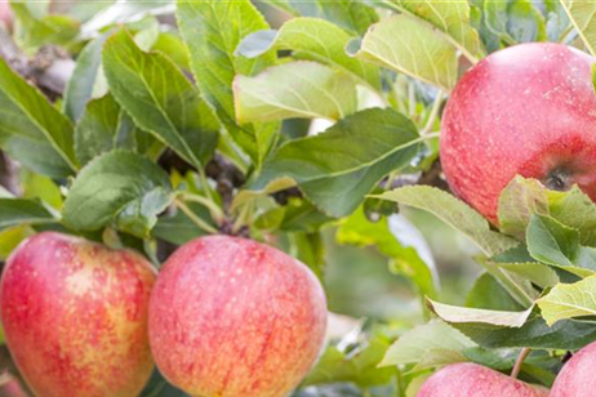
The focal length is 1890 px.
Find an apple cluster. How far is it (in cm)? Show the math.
Location: (160, 320)
Edges: (3, 317), (323, 325)
Span in pixels = √((323 - 3)² + (325 - 317)²) = 320 px
Real span ≈ 13.5 cm
Depth = focal length · real span / span in pixels = 1890 · 13.5 / 320 = 79.7 cm
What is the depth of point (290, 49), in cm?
76.2
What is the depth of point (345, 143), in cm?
76.8
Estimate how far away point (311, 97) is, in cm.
76.7
